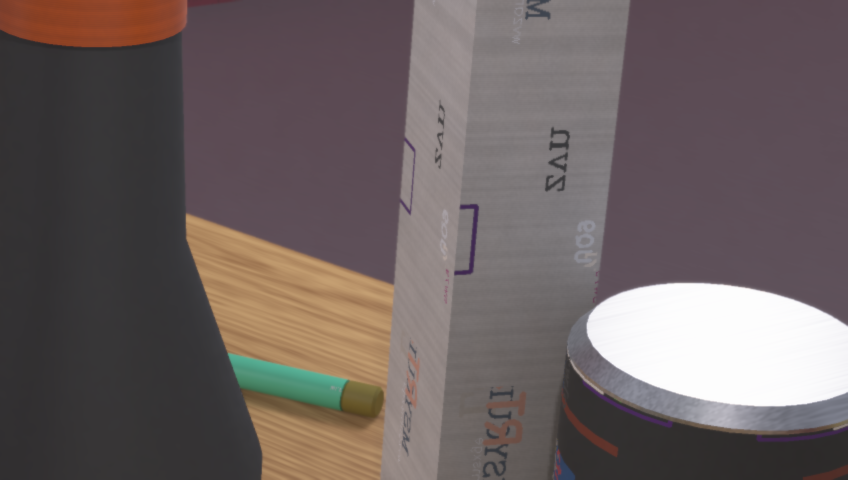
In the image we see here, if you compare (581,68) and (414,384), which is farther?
(414,384)

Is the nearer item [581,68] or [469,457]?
[581,68]

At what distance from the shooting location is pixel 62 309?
312mm

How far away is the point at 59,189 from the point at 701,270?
2244 millimetres

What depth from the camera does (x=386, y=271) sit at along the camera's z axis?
2441mm

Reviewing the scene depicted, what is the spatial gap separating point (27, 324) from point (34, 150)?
0.03 m

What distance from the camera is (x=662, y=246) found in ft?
8.47

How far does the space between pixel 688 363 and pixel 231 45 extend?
2.84 m

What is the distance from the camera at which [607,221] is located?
2648mm

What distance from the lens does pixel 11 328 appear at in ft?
1.03

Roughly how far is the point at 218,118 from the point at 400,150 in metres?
0.28

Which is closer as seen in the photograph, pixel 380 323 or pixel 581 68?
pixel 581 68

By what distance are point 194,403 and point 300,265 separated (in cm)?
45.2

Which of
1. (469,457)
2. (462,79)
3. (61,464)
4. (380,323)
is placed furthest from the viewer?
(380,323)

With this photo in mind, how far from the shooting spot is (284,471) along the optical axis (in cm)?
62.4

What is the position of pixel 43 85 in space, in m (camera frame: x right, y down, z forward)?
(-0.057, -0.023, 0.303)

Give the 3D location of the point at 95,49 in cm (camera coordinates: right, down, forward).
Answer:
(-4.9, -2.8, 30.1)

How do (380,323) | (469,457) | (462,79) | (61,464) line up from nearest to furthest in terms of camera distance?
(61,464), (462,79), (469,457), (380,323)

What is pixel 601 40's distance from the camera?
0.48 meters

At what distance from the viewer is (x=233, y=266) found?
769 millimetres

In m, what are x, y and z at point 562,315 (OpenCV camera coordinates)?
(0.035, 0.019, 0.506)

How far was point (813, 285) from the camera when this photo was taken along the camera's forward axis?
8.191ft

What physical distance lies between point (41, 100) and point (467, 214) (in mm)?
197
